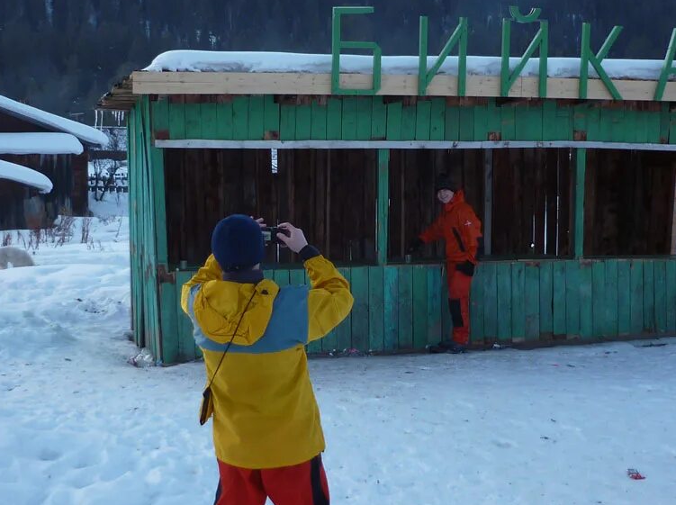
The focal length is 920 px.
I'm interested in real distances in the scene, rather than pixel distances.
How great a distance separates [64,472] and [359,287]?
3.72 m

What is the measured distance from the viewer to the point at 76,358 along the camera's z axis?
8748 millimetres

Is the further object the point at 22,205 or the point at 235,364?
the point at 22,205

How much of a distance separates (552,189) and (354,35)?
65.7 meters

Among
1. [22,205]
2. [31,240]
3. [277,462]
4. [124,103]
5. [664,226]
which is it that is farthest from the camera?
[22,205]

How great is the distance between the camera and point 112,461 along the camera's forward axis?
5686 mm

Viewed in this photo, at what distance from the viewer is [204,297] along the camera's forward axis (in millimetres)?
3571

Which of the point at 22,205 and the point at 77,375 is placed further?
the point at 22,205

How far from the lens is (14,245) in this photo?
17.9 meters

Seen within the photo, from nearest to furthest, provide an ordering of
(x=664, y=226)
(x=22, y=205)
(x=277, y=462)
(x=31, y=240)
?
1. (x=277, y=462)
2. (x=664, y=226)
3. (x=31, y=240)
4. (x=22, y=205)

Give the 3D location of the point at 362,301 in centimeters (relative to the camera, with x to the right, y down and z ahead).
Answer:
(23, 46, 867)

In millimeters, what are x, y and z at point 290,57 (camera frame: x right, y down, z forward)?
(-407, -1684, 8006)

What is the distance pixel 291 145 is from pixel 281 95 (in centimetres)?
45

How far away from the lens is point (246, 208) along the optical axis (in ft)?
33.2

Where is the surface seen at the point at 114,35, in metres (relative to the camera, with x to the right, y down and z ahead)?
(-18.07, -17.60, 76.34)

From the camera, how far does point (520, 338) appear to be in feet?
29.5

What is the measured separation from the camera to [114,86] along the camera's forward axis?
27.7 feet

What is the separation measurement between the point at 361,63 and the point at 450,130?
1.12 metres

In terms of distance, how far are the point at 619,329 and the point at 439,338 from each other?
1.90m

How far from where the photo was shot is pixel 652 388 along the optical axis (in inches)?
288

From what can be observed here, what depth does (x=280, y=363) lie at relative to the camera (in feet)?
11.5

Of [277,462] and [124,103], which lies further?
[124,103]

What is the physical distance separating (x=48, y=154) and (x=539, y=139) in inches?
884
